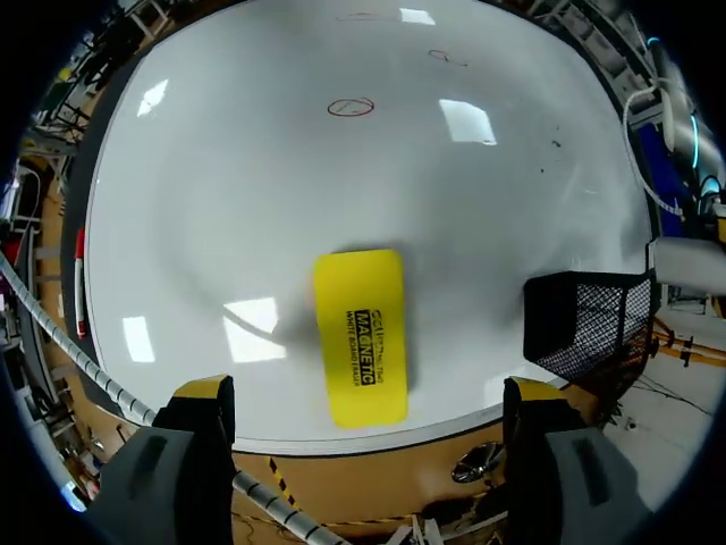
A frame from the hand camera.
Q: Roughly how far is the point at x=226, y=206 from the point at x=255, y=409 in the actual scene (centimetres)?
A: 15.6 centimeters
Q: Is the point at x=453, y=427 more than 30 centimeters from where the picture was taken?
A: no
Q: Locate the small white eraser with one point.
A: This image doesn't seem to have a small white eraser in it.
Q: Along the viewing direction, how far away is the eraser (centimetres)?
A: 13.0 centimeters
